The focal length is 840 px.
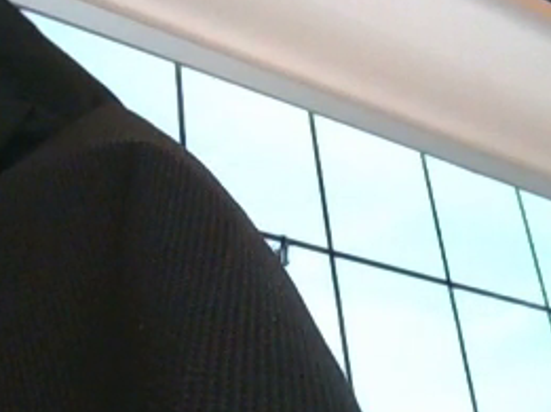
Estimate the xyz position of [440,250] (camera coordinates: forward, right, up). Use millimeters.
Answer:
(567, 103, -29)

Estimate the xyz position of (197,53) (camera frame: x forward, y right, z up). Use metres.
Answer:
(0.499, -0.047, 0.089)

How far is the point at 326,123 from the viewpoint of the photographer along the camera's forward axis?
54.9 cm

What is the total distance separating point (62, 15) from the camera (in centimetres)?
44.3

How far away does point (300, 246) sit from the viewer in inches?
19.02

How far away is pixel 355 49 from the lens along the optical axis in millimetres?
558

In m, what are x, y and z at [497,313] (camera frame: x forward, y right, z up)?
(0.576, 0.142, -0.071)

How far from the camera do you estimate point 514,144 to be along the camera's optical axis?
67.9 cm

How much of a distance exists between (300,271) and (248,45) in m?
0.150

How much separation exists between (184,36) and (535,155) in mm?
323

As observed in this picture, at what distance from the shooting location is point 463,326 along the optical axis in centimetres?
54.7

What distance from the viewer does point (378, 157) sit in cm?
56.9

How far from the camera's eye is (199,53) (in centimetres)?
50.0

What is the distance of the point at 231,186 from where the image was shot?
0.468 metres
